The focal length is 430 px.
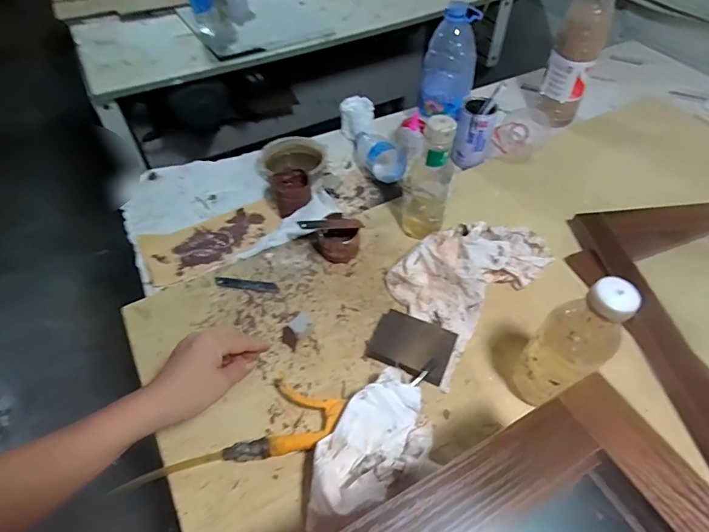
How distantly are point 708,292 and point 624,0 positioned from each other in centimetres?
95.1

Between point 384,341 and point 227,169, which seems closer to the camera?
point 384,341

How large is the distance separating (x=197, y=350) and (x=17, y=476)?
0.539ft

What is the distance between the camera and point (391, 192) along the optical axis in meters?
0.808

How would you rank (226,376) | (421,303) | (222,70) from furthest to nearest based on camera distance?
(222,70), (421,303), (226,376)

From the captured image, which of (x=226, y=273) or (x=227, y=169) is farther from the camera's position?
(x=227, y=169)

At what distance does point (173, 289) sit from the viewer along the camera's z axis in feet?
2.145

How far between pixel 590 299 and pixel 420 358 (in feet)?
0.727

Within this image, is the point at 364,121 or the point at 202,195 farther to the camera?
the point at 364,121

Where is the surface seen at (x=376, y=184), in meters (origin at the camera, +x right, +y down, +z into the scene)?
(0.041, -0.156, 0.823)

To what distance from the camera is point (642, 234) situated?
702 mm

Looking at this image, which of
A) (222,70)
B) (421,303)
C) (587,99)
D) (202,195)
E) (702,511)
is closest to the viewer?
(702,511)

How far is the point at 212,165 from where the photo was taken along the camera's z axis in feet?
2.740

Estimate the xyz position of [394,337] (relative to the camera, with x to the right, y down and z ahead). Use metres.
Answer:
(0.051, 0.092, 0.556)

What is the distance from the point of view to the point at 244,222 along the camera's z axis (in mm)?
766

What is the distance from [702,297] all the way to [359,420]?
552 mm

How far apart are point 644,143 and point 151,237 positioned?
3.290 feet

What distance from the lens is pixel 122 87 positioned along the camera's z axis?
3.249ft

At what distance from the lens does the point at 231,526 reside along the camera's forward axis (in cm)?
46.0

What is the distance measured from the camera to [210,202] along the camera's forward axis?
0.791 meters

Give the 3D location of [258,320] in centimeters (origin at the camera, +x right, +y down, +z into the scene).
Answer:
(-13.7, 7.8, 61.7)

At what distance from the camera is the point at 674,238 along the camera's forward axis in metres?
0.704

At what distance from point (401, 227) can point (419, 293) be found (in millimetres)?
135
